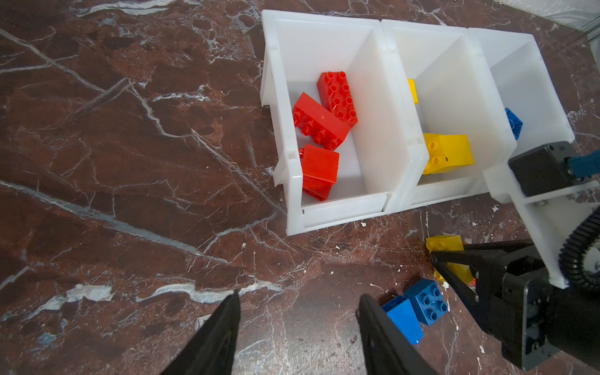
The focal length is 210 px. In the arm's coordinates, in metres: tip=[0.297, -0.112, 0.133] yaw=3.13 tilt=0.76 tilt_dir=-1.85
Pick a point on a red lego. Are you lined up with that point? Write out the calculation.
Red lego: at (317, 122)
Going straight down, the gripper lands at: (265, 274)
Gap right in the image ≈ 0.045 m
Gap up in the image ≈ 0.144 m
Image right, in the arm's axes = (cos(yaw), sin(yaw)) = (cos(3.13), sin(3.13)) = (-1.000, 0.012)
Image up, in the arm's axes = (-sin(yaw), cos(yaw)) = (-0.012, -1.000)
Move = gap right × image right + gap up × image up = 0.045 × (-1.000, 0.012) + 0.144 × (-0.012, -1.000) = (-0.047, -0.143) m
Target = tip + move = (0.297, -0.112) + (-0.047, -0.143) = (0.250, -0.255) m
Length of the move = √((-0.047)² + (-0.143)²) = 0.151 m
Lined up (within 0.02 m)? 0.151 ≥ 0.02, so no
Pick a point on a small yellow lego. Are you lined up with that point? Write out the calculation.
Small yellow lego: at (448, 149)
Going straight down, the gripper lands at: (265, 274)
Gap right in the image ≈ 0.177 m
Gap up in the image ≈ 0.115 m
Image right, in the arm's axes = (cos(yaw), sin(yaw)) = (cos(3.13), sin(3.13)) = (-1.000, 0.012)
Image up, in the arm's axes = (-sin(yaw), cos(yaw)) = (-0.012, -1.000)
Move = gap right × image right + gap up × image up = 0.177 × (-1.000, 0.012) + 0.115 × (-0.012, -1.000) = (-0.178, -0.113) m
Target = tip + move = (0.297, -0.112) + (-0.178, -0.113) = (0.119, -0.225) m
Length of the move = √((-0.178)² + (-0.113)²) = 0.211 m
Lined up (within 0.02 m)? 0.211 ≥ 0.02, so no
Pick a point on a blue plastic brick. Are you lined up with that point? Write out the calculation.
Blue plastic brick: at (430, 306)
Going straight down, the gripper lands at: (265, 274)
Gap right in the image ≈ 0.176 m
Gap up in the image ≈ -0.035 m
Image right, in the arm's axes = (cos(yaw), sin(yaw)) = (cos(3.13), sin(3.13)) = (-1.000, 0.012)
Image up, in the arm's axes = (-sin(yaw), cos(yaw)) = (-0.012, -1.000)
Move = gap right × image right + gap up × image up = 0.176 × (-1.000, 0.012) + (-0.035) × (-0.012, -1.000) = (-0.176, 0.037) m
Target = tip + move = (0.297, -0.112) + (-0.176, 0.037) = (0.121, -0.075) m
Length of the move = √((-0.176)² + 0.037²) = 0.180 m
Lined up (within 0.02 m)? 0.180 ≥ 0.02, so no
